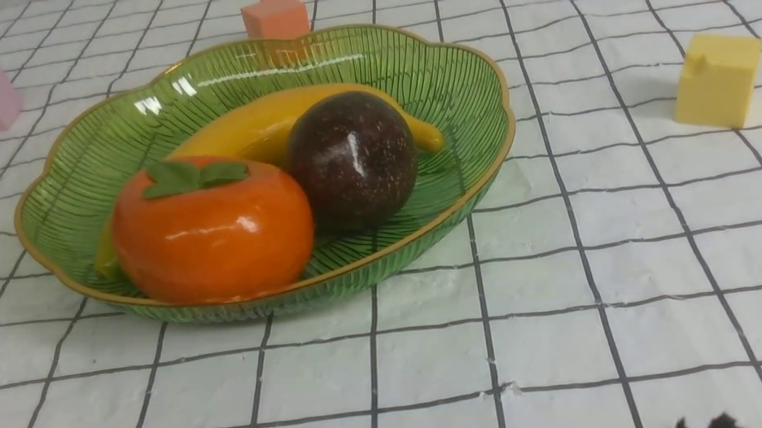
Operator: Which is safer from a crop that removes the bottom part of the photo, the persimmon or the yellow cube at (722, 58)?
Robot: the yellow cube
Operator: If a robot correctly reported which side of the yellow cube at (722, 58) the persimmon is on, what did it report, right or left?
Robot: left
Operator: If the persimmon and the yellow cube at (722, 58) swapped places, on which side of the yellow cube at (722, 58) would the persimmon then be in the image, right or left?
Robot: right
Operator: Rotating the picture 90 degrees counterclockwise, which would sit farther left, the persimmon or the yellow cube at (722, 58)?
Robot: the yellow cube
